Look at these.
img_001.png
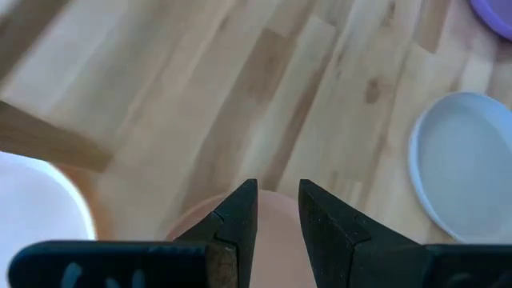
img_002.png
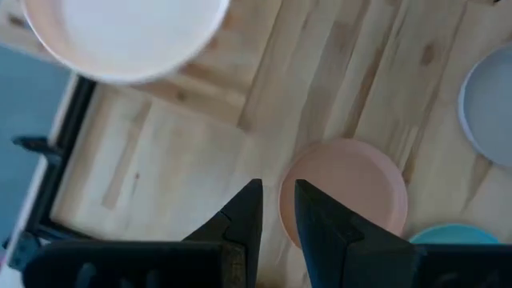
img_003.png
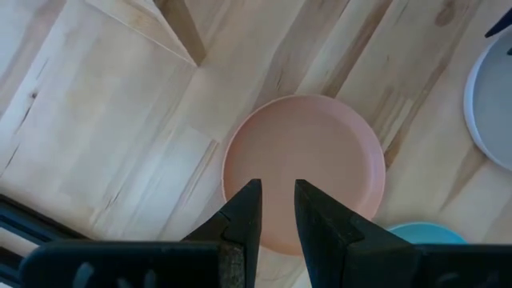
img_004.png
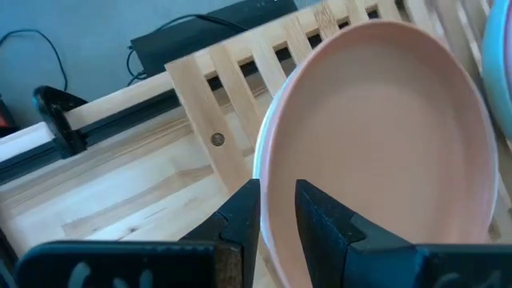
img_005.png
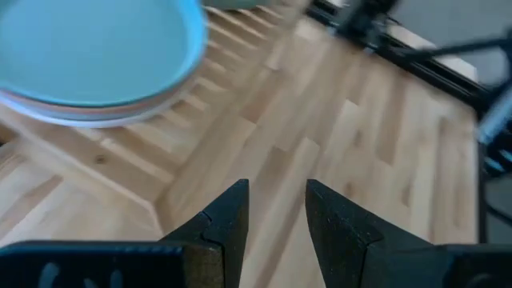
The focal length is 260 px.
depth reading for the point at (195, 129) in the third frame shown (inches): 12
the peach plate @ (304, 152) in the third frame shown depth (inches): 12
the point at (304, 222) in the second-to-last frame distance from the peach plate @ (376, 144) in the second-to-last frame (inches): 4
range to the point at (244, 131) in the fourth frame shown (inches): 7
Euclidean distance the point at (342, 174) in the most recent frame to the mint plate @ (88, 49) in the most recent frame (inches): 16
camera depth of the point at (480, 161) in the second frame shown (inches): 15
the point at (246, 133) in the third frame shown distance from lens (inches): 12
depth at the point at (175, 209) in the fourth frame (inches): 13
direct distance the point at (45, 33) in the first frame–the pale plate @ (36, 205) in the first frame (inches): 6
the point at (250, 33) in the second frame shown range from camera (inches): 16
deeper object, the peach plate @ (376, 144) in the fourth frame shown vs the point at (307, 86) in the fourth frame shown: peach plate @ (376, 144) in the fourth frame shown
